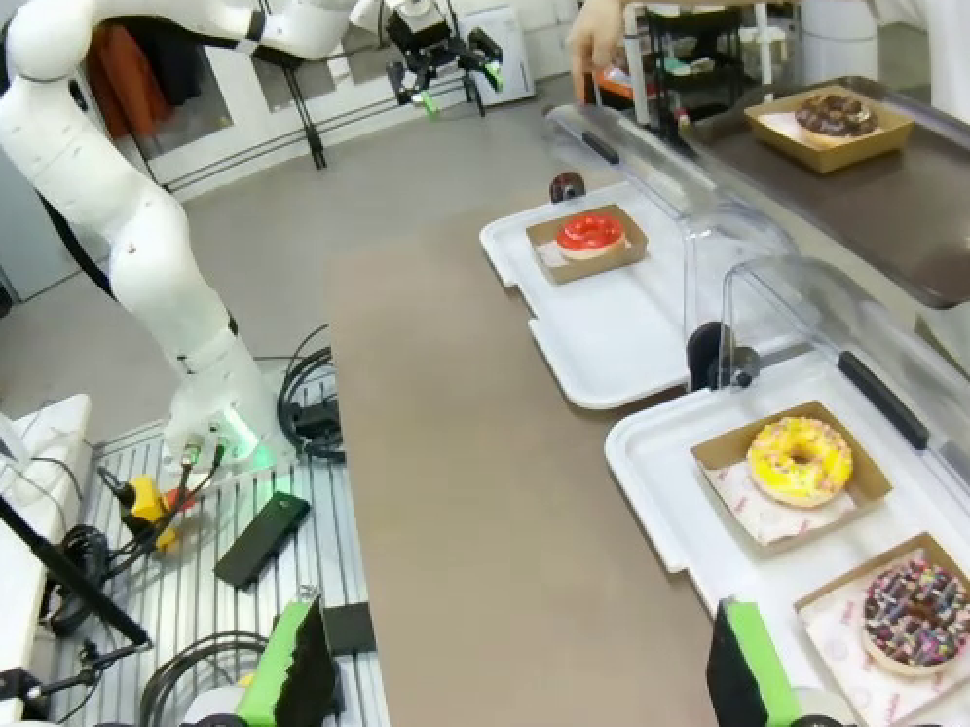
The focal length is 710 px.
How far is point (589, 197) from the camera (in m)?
1.04
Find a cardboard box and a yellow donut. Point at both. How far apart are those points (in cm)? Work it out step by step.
Cardboard box: pixel (563, 269), depth ≈ 90.5 cm
Yellow donut: pixel (797, 455), depth ≈ 59.3 cm
Difference across the image ≈ 28.5 cm
Depth difference = 90.5 - 59.3 = 31.2 cm
Total distance = √(difference across the image² + depth difference²) = √(28.5² + 31.2²) = 42.3 cm
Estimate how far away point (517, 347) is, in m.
0.84
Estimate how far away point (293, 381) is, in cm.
109.2
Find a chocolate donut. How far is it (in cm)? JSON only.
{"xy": [918, 611], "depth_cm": 44.2}
